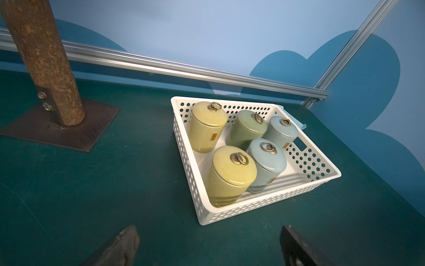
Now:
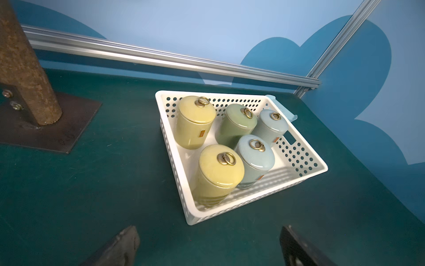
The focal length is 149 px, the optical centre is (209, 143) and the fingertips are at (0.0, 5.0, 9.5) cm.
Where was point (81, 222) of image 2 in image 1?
[98, 216]
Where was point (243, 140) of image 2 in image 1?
[254, 143]
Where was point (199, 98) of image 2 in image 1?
[211, 103]
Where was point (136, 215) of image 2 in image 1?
[149, 212]
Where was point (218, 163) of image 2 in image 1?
[231, 162]
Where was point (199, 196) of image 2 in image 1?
[210, 196]
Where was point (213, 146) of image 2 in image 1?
[226, 147]
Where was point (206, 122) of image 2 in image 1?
[218, 125]
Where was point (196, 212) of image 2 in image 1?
[211, 207]
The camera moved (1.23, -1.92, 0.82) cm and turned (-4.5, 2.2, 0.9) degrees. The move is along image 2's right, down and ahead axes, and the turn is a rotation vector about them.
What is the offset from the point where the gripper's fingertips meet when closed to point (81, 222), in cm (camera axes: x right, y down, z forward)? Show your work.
Match in image 1: (98, 216)
Lens distortion: small
With the camera's turn undone = (98, 216) rotated by (4.5, -2.2, -0.9) degrees = (94, 206)
Parallax in y = 206 - 222 = -16 px
Pixels from centre = 206 - 143 = 63 px
Depth = (focal length * move down - pixels from centre * move ahead) / parallax = (149 * (-1.92) - 63 * 0.82) / (-16) = (-286.08 - 51.66) / (-16) = -337.74 / (-16) = 21.1 cm
Right of the camera ~ -18.2 cm
Down from the camera ~ 10.4 cm
Offset = (right, down, depth) - fingertips = (-18.2, 10.4, 21.1) - (0.0, 5.0, 9.5) = (-18.2, 5.4, 11.6) cm
If I closed now, would that point be between the fingertips? no
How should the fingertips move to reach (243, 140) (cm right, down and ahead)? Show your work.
Match in image 1: (254, 143)
Lens distortion: small
With the camera's turn undone = (254, 143) rotated by (4.5, -2.2, -0.9) degrees = (248, 131)
Parallax in y = 131 - 140 = -9 px, too small to triangulate
Estimated depth ~ 28.1 cm
Right of the camera = (x - centre x) * depth / focal length = (243 - 209) * 28.1 / 149 = 6.4 cm
Down from the camera = (y - centre y) * depth / focal length = (140 - 143) * 28.1 / 149 = -0.6 cm
Offset = (right, down, depth) - fingertips = (6.4, -0.6, 28.1) - (0.0, 5.0, 9.5) = (6.4, -5.6, 18.6) cm
If I closed now, would that point be between the fingertips? no
